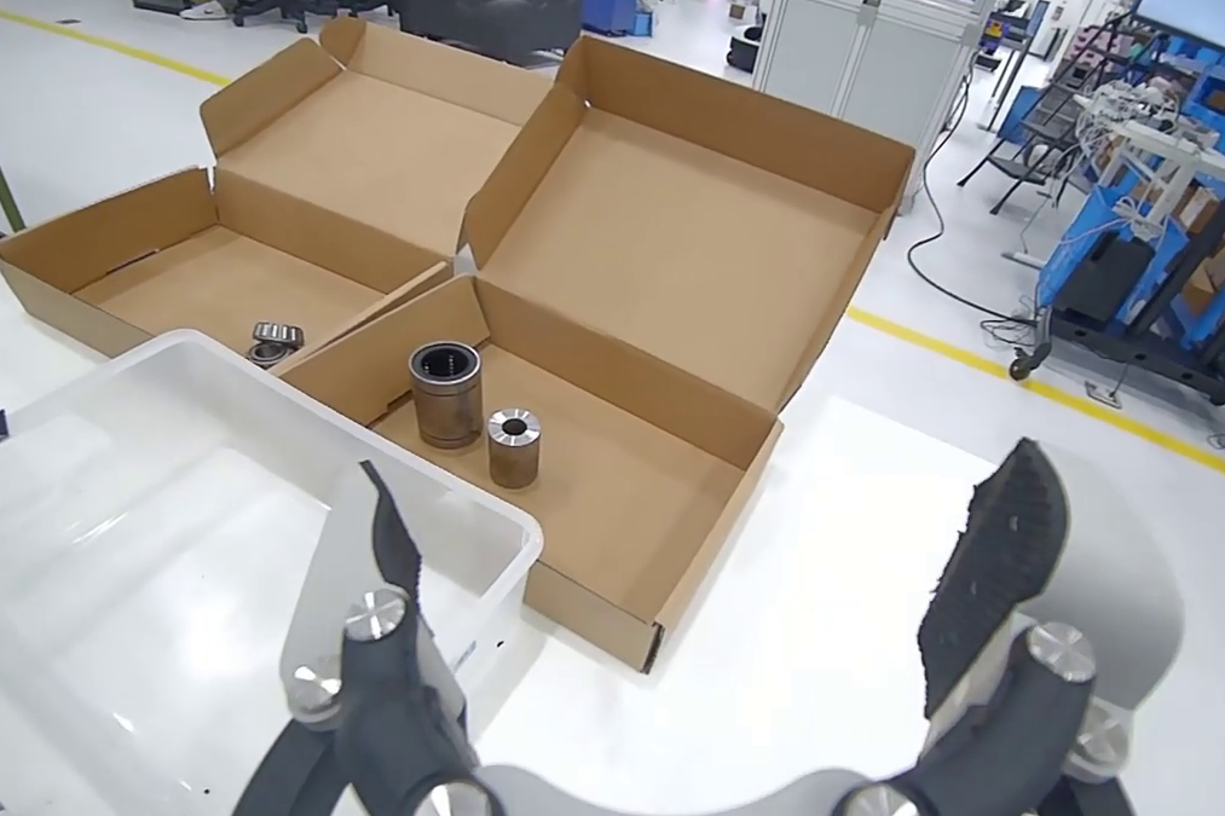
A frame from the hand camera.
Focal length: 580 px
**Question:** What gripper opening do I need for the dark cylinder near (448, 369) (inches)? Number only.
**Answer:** 1.8

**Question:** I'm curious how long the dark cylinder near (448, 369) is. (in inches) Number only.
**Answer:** 3.2

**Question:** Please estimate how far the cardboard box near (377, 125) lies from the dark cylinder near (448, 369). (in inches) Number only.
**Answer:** 14.7

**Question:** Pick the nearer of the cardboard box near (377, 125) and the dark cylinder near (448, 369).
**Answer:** dark cylinder

